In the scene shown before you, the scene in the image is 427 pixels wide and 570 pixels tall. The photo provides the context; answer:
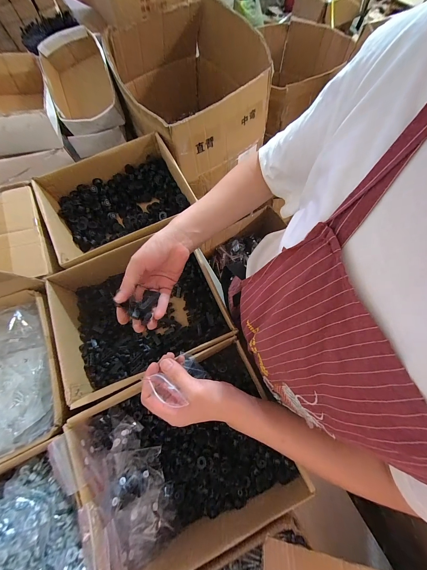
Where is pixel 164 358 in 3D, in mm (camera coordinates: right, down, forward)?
(-69, 104, 313)

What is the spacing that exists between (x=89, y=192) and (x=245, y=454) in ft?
2.201

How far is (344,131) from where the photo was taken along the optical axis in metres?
0.181

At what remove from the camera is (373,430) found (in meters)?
0.186

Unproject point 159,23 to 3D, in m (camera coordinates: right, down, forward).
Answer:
(-0.162, -0.780, 0.661)

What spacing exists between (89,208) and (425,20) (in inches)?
24.53

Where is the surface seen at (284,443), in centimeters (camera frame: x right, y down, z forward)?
(9.2, 20.6, 28.5)

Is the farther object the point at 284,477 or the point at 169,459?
the point at 169,459

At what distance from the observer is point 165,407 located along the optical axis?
0.284m

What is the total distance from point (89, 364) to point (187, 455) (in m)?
0.248

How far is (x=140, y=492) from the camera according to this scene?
1.236ft

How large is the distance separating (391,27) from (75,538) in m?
0.672

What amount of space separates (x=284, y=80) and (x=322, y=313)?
54.88 inches

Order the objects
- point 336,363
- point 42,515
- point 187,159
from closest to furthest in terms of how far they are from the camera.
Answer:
point 336,363 → point 42,515 → point 187,159

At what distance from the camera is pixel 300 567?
0.852 ft

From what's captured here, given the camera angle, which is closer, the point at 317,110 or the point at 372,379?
the point at 372,379

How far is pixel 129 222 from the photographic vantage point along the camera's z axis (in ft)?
1.924

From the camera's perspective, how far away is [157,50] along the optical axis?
0.738 m

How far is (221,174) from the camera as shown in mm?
692

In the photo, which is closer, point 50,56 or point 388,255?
point 388,255

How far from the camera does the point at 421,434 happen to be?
16.2 centimetres

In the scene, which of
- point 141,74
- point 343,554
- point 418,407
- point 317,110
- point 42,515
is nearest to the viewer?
point 418,407

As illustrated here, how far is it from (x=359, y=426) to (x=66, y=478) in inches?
16.11
